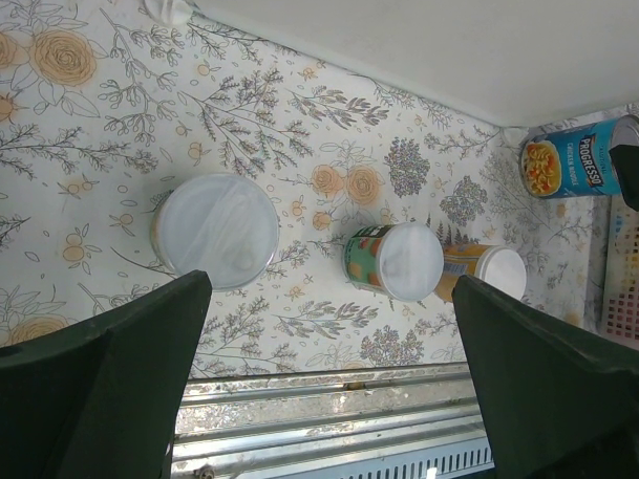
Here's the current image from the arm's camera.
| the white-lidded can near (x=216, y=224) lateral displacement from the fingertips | Left by 70 mm. |
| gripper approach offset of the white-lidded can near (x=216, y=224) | 84 mm. |
